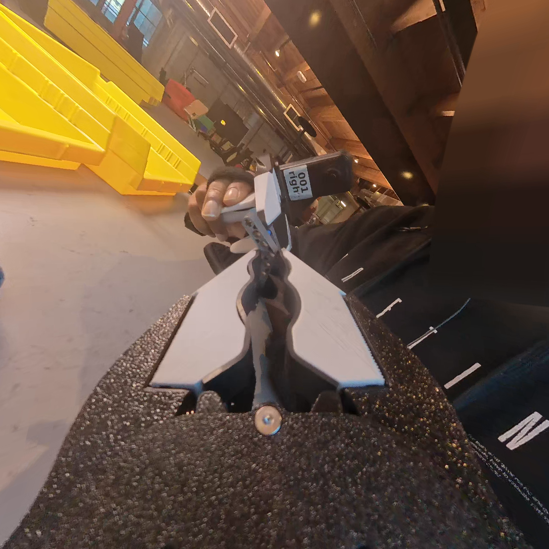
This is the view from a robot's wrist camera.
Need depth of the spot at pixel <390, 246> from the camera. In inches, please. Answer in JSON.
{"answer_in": 13.3}
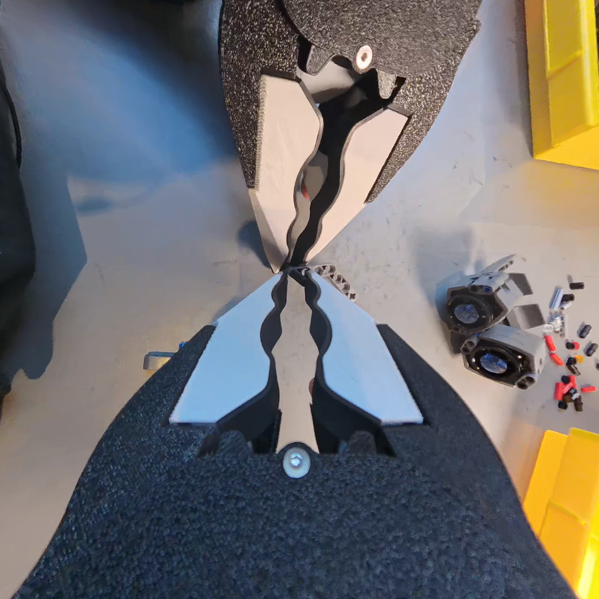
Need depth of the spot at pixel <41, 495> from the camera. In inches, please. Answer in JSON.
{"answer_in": 5.3}
